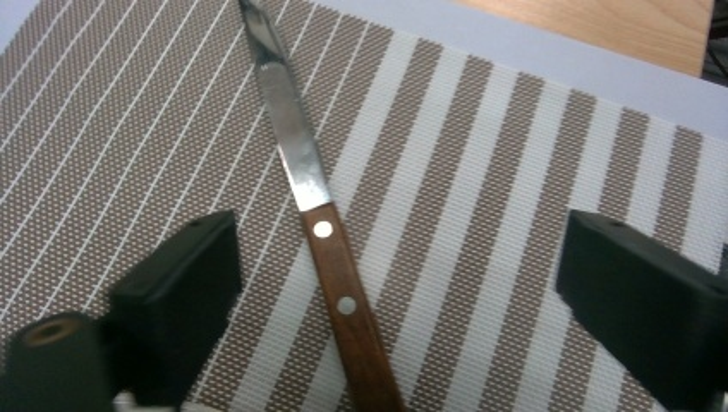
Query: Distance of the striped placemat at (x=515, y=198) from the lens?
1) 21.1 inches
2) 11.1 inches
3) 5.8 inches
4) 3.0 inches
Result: 3
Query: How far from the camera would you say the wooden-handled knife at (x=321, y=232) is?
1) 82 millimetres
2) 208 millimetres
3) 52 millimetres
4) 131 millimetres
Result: 4
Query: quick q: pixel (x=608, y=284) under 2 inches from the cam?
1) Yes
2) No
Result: 2
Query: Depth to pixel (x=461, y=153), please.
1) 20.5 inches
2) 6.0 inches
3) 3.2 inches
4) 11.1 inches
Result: 2
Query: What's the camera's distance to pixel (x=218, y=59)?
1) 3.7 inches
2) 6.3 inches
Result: 2
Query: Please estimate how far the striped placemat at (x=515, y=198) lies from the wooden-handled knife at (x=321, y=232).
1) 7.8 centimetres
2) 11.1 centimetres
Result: 1
